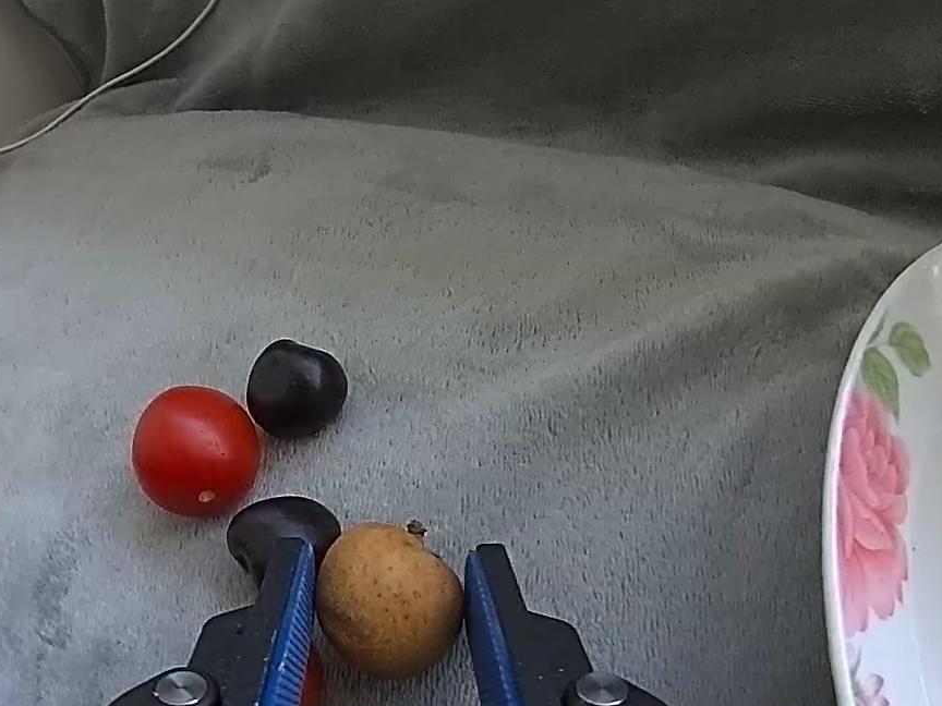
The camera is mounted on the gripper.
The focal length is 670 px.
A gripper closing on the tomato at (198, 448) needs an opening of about 1.2 in.
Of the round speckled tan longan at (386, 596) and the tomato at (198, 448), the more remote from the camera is the tomato.
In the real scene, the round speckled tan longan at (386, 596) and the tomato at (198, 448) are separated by 2.3 in, point to point.
